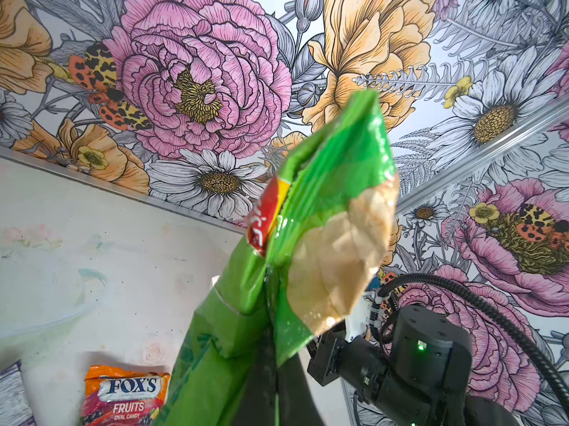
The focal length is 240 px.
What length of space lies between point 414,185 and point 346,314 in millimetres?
844

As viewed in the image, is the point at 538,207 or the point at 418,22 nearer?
the point at 418,22

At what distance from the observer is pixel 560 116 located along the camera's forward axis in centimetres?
61.4

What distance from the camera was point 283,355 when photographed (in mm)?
77

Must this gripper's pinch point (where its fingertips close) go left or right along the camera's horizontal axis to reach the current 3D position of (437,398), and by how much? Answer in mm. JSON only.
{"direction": "right", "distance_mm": 160}

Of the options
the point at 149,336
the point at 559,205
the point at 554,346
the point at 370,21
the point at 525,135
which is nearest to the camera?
the point at 370,21

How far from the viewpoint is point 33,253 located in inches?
16.35

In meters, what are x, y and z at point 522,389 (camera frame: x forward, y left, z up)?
(0.557, -0.524, -0.363)

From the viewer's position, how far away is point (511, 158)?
26.41 inches

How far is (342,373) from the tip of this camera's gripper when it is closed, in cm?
28.5

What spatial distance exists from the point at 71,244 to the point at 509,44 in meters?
0.96

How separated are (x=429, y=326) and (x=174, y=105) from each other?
21.07 inches

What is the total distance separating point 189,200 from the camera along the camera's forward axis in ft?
2.24

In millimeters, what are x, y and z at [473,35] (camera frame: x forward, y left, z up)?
(471, -371, 327)

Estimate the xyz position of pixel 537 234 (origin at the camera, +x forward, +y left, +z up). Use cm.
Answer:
(59.6, -60.9, -4.7)

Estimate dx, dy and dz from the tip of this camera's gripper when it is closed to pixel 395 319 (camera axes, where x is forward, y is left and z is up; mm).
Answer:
(221, -146, -80)

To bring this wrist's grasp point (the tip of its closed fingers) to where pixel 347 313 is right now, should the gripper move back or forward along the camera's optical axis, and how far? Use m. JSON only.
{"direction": "back", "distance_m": 0.020}

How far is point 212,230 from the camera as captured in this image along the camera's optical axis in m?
0.71

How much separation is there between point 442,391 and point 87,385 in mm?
487

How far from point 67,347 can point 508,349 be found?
0.91 meters

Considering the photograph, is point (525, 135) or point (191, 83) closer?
point (191, 83)

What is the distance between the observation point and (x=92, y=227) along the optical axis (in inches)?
19.63

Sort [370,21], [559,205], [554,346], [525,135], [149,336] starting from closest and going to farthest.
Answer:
[370,21] → [149,336] → [554,346] → [559,205] → [525,135]

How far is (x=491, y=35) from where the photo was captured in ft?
1.56

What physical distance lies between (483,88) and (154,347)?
0.89 metres

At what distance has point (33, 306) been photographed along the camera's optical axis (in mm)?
384
